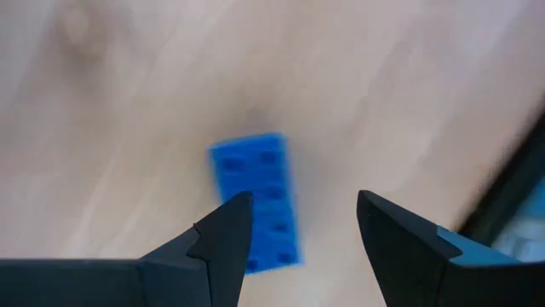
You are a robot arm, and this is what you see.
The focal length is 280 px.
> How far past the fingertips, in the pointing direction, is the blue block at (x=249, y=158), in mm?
16 millimetres
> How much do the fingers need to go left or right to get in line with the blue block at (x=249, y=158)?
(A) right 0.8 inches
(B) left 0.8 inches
B
